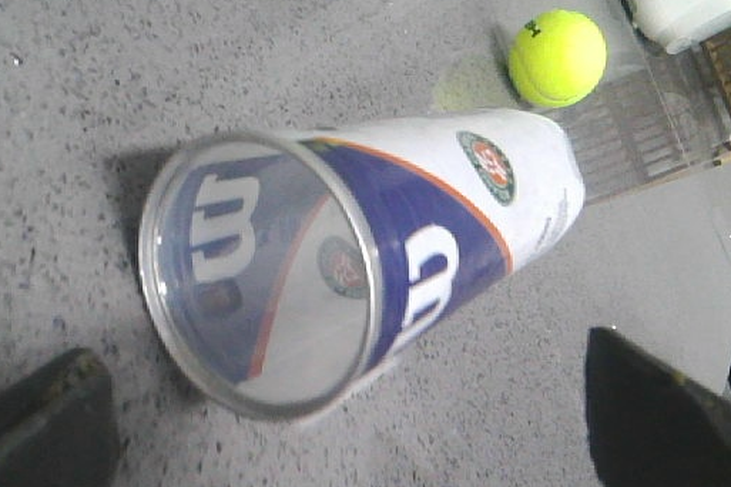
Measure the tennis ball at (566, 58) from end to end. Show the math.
Actual size ~ 6.4 cm
Edges: (509, 58), (606, 58)
Apparent size = 606 - 509 = 97 px
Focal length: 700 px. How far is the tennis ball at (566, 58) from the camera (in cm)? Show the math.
Depth = focal length * actual size / apparent size = 700 * 6.4 / 97 = 46.2 cm
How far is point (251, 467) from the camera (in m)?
0.21
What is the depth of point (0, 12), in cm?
19.1
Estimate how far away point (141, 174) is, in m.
0.21
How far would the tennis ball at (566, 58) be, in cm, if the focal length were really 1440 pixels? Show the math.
Depth = focal length * actual size / apparent size = 1440 * 6.4 / 97 = 95.0 cm
